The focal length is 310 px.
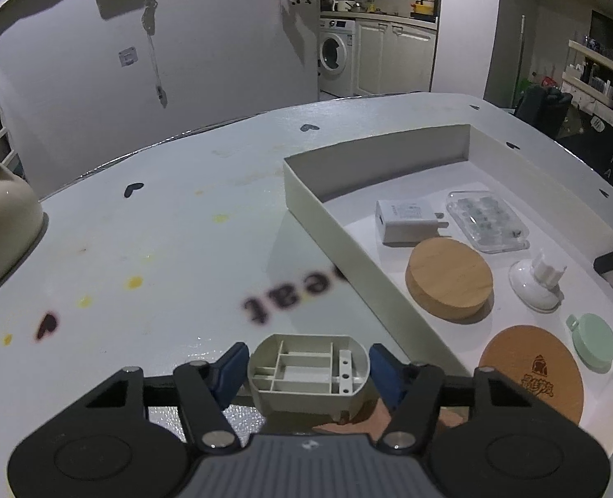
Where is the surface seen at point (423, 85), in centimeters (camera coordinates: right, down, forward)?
(78.6, -113.9, 178.7)

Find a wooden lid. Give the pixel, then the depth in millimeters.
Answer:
(450,282), 195 millimeters

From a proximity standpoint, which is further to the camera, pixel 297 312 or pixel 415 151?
pixel 415 151

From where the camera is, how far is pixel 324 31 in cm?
237.9

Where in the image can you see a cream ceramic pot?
[3, 224]

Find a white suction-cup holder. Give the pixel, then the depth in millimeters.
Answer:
(535,280), 195 millimeters

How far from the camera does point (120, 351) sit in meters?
0.179

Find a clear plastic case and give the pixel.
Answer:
(486,221)

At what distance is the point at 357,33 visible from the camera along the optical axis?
207.9cm

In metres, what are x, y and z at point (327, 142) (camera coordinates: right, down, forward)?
(0.026, -0.140, 0.385)

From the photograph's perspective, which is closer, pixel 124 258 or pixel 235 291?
pixel 235 291

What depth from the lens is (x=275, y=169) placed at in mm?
336

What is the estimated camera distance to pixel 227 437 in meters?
0.058

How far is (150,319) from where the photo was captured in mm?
198

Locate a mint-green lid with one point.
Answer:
(593, 340)

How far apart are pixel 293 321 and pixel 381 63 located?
2.449 metres

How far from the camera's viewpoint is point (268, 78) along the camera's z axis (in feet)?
3.193

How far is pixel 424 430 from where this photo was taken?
0.059 metres

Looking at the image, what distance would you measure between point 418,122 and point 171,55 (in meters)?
0.790

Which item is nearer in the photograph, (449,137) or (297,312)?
(297,312)

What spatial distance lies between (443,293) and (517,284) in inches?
3.23

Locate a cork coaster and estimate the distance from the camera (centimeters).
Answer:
(530, 375), 14.8 centimeters

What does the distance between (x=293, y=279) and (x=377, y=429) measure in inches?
4.76
